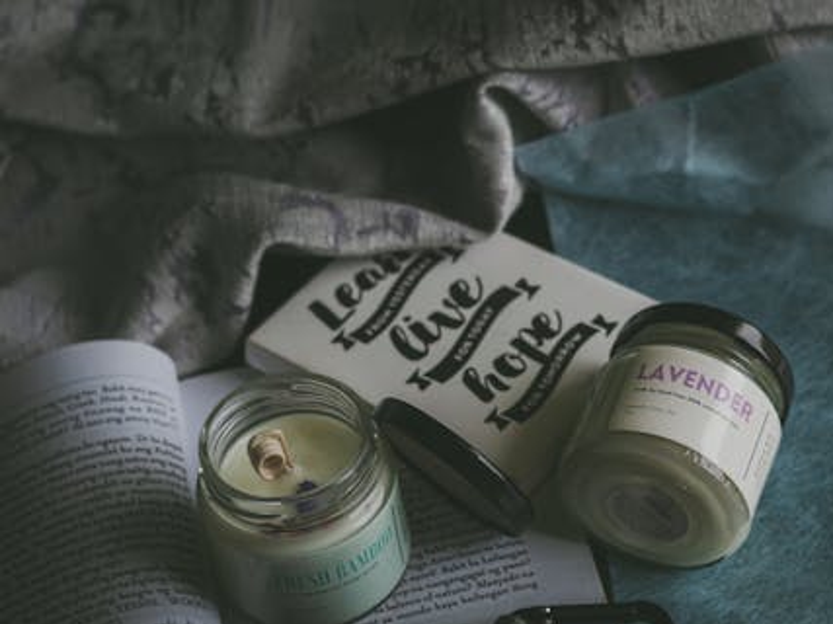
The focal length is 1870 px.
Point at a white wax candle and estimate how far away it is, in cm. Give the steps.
Location: (305, 453)
Edges: (221, 474), (361, 437)
Size in the image = √((361 - 221)² + (474 - 437)²) = 145 px
True size ≈ 5.0 cm
Depth = focal length × true size / size in the image = 1870 × 5.0 / 145 = 64.5 cm
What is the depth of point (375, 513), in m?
0.628
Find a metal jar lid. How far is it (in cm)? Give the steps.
Location: (714, 324)
Edges: (636, 312), (789, 363)
Size in the image = √((789 - 636)² + (363 - 312)²) = 161 px
True size ≈ 5.5 cm
Depth = focal length × true size / size in the image = 1870 × 5.5 / 161 = 63.9 cm
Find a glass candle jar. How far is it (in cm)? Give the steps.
Location: (677, 435)
Edges: (633, 552), (726, 312)
Size in the image = √((726 - 633)² + (552 - 312)²) = 257 px
True size ≈ 8.8 cm
Depth = focal length × true size / size in the image = 1870 × 8.8 / 257 = 64.0 cm
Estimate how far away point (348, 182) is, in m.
0.760
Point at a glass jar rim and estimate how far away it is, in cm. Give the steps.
Location: (274, 408)
Edges: (201, 433), (377, 459)
Size in the image = √((377 - 201)² + (459 - 433)²) = 178 px
True size ≈ 5.9 cm
Depth = focal length × true size / size in the image = 1870 × 5.9 / 178 = 62.0 cm
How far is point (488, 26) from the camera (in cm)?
72.7
